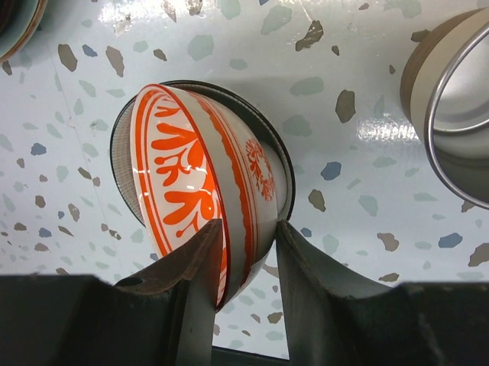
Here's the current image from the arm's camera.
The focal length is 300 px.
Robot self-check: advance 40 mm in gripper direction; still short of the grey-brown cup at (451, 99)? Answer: Yes.
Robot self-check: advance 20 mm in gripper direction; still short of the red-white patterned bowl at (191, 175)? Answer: Yes.
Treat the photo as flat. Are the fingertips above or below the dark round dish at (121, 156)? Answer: Below.
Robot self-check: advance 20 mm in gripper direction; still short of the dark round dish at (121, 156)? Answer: Yes.
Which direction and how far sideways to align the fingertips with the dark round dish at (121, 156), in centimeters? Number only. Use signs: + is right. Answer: -7.6
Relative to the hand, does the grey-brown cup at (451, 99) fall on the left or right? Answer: right
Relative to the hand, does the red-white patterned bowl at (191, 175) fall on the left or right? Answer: left
